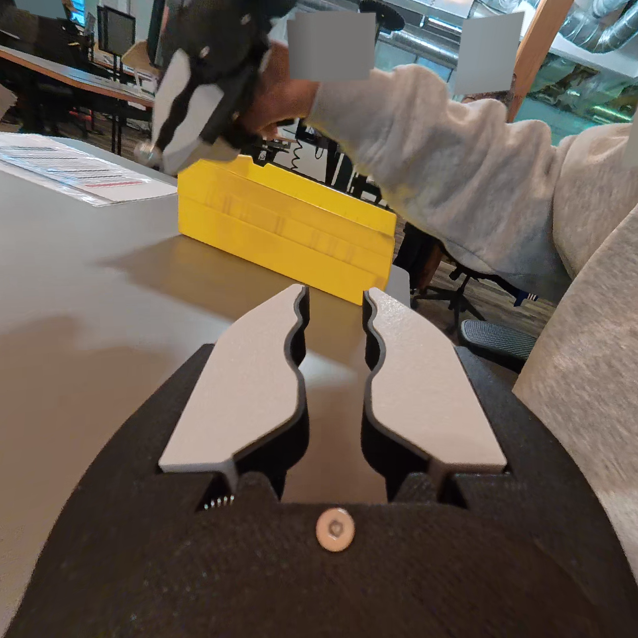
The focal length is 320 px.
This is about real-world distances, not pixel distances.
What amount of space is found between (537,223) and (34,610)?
16.37 inches

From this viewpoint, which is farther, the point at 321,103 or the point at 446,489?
the point at 321,103

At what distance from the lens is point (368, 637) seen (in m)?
0.041

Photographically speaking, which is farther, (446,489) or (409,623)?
(446,489)

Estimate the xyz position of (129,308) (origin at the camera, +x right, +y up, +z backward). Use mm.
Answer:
(-156, 9, -280)

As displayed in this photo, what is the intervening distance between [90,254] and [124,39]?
365.1 centimetres

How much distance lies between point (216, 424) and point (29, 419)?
0.550 ft

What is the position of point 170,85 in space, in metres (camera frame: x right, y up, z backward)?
(-0.124, 0.198, -0.278)

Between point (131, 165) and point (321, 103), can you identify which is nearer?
point (321, 103)

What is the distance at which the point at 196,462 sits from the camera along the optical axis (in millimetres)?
67

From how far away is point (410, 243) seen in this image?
2.462m

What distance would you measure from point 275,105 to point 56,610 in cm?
33.8

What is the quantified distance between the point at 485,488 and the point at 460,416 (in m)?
0.016

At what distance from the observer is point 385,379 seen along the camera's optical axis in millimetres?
82

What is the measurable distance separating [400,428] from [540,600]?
3.3cm

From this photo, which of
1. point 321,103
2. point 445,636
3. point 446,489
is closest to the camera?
point 445,636

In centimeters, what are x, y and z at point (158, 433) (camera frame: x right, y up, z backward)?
(-3.4, -2.4, -7.2)

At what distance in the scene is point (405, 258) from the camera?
2.533 m

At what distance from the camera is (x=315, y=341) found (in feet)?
1.055

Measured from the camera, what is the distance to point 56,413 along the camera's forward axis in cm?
18.6

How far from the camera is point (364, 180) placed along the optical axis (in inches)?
98.16

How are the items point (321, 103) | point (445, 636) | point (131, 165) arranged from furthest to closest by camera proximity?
point (131, 165) → point (321, 103) → point (445, 636)

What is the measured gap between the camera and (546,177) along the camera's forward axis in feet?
1.050
